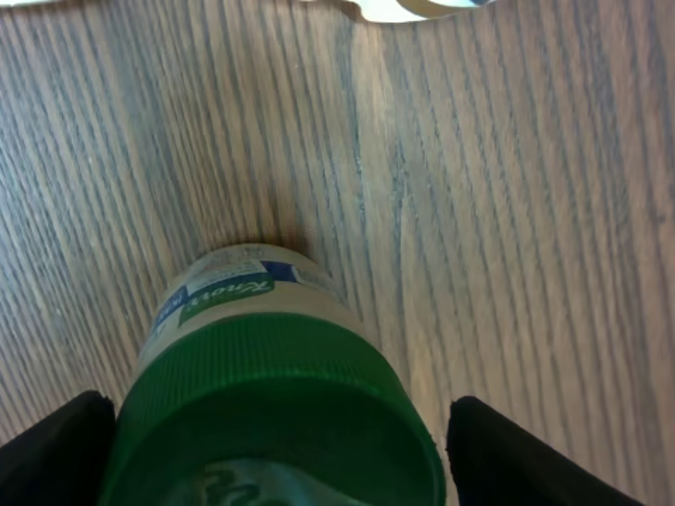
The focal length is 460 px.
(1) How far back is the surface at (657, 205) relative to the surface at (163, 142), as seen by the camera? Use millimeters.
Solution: 49 millimeters.
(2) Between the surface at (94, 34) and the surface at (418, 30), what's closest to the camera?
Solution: The surface at (94, 34).
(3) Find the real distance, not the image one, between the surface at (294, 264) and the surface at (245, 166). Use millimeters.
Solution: 38 millimeters.
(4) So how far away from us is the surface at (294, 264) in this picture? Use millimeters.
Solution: 133 millimeters.
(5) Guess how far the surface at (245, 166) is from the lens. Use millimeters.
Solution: 145 millimeters.
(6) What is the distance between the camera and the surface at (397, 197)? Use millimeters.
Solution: 160 millimeters.
